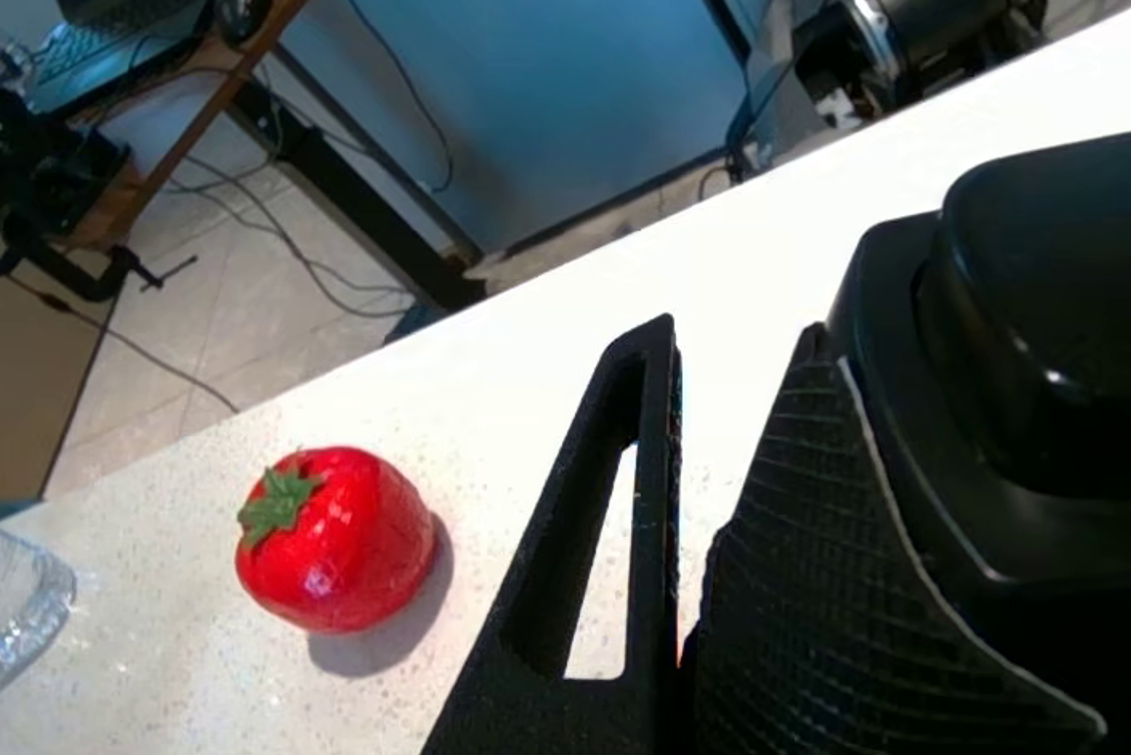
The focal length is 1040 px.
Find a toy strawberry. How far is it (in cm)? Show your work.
Pixel: (335, 537)
Edge pixels: (252, 489), (419, 592)
Span in the image = √((419 − 252)² + (592 − 489)²) = 196 px
Actual span ≈ 8.0 cm
Distance from the camera = focal length × actual span ÷ span in the image = 1040 × 8.0 ÷ 196 = 42.4 cm
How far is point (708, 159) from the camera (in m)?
1.842
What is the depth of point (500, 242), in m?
2.006
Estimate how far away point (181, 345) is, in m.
2.337
